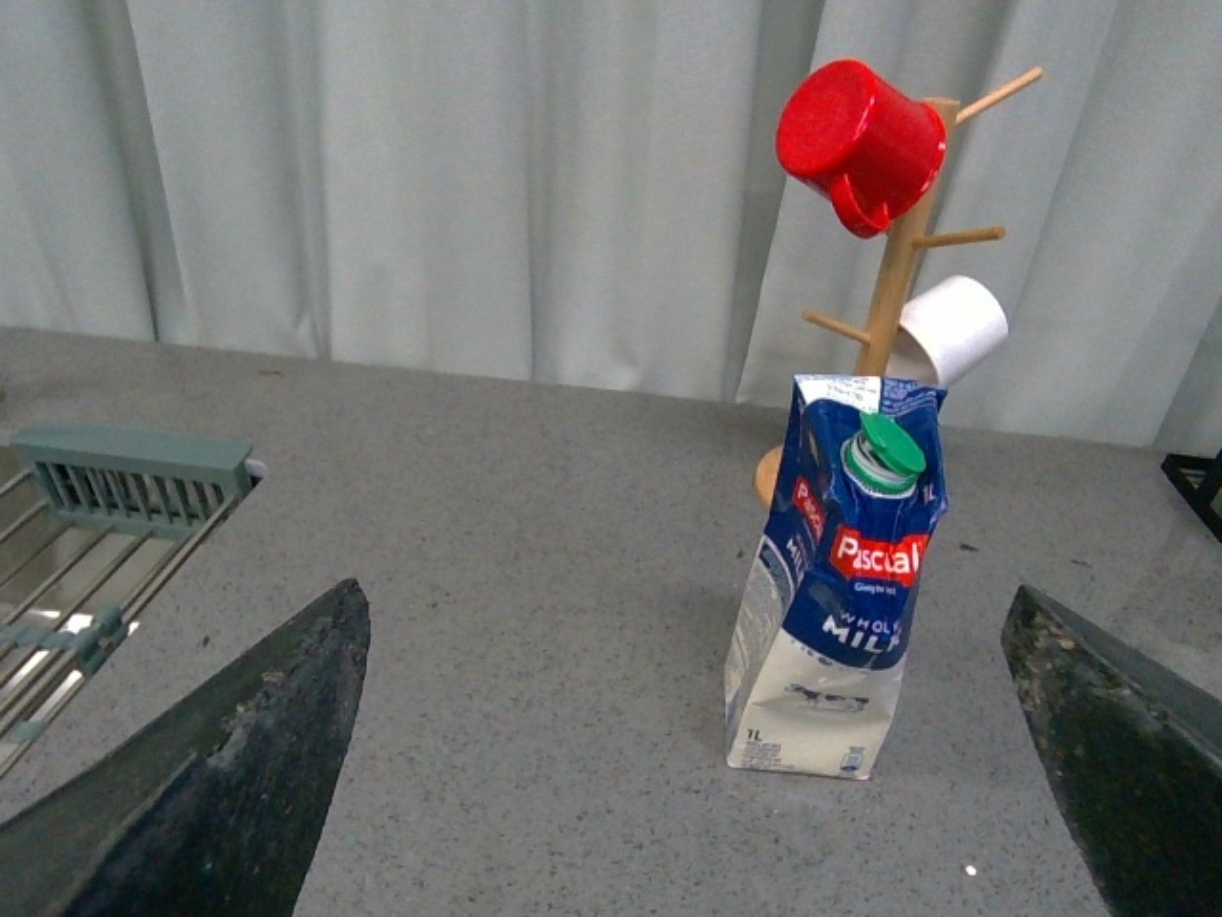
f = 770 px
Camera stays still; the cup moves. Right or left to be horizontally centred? left
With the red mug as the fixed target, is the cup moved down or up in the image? up
